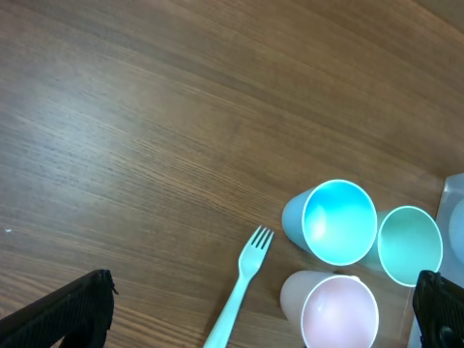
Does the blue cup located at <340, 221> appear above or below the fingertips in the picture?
above
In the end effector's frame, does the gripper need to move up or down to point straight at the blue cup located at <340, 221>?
down
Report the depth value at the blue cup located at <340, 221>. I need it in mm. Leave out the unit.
336
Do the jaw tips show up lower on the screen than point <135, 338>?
no
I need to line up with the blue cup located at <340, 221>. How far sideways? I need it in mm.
right by 81
